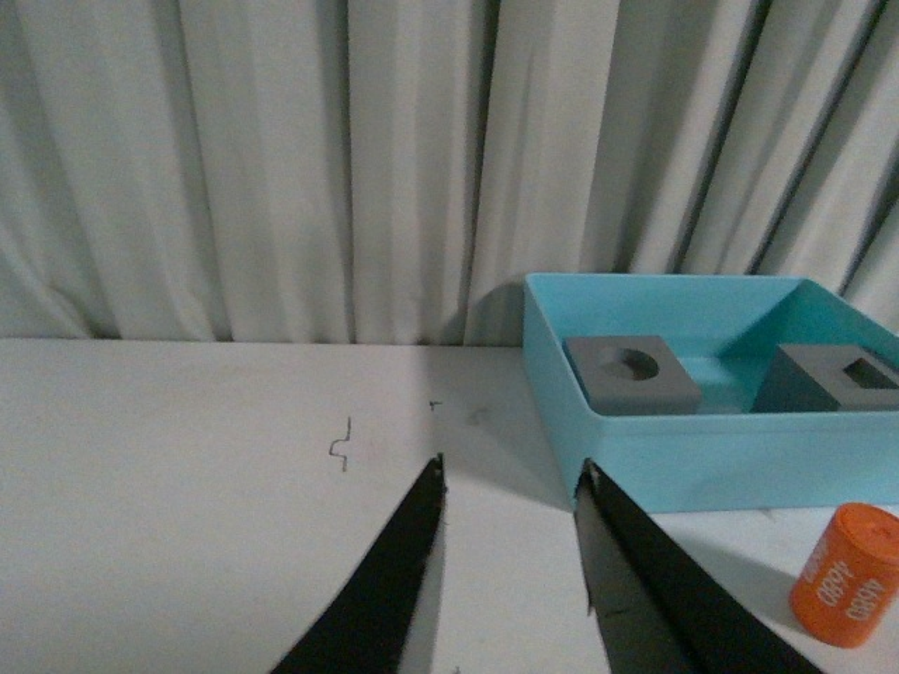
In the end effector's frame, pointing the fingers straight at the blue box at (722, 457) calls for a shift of 18.8 centimeters right and 20.0 centimeters down.
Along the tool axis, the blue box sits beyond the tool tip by 22.9 centimeters.
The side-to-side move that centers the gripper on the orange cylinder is 22.7 centimeters right.
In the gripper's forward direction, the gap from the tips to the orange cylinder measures 13.5 centimeters.
